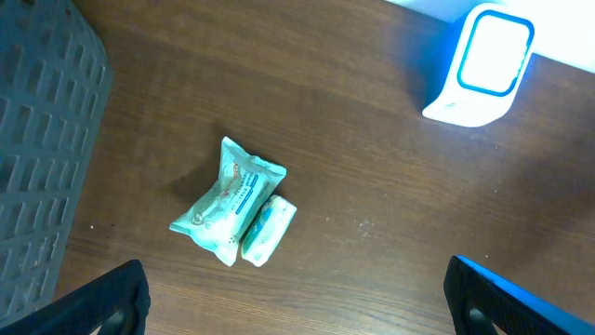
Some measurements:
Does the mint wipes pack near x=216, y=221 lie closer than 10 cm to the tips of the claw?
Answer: no
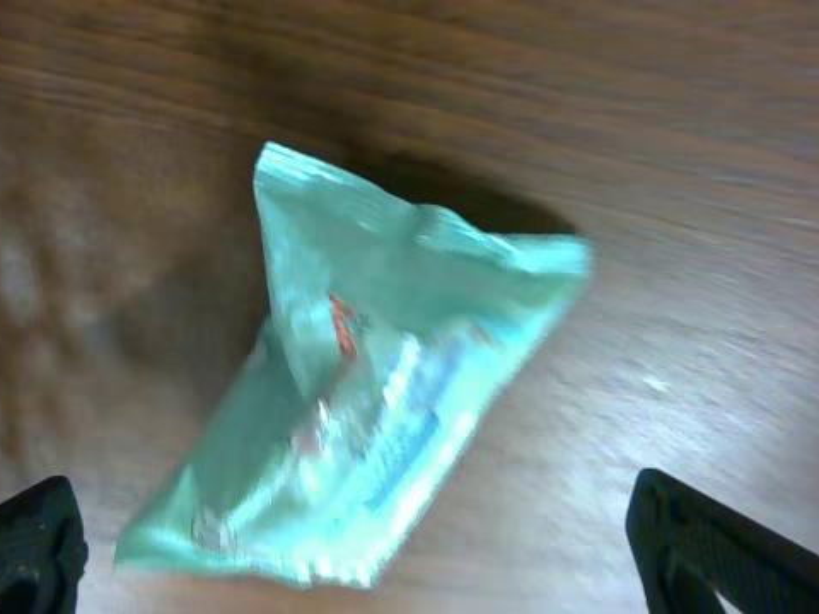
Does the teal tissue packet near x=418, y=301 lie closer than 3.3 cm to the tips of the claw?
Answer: no
